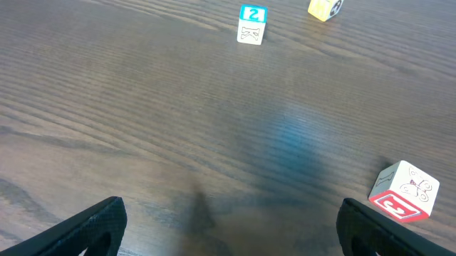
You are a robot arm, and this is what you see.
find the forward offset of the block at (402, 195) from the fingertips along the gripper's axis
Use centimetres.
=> 5.5
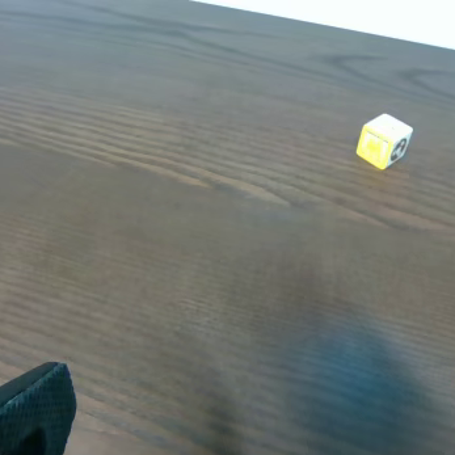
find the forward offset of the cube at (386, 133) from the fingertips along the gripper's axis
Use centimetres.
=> 27.3
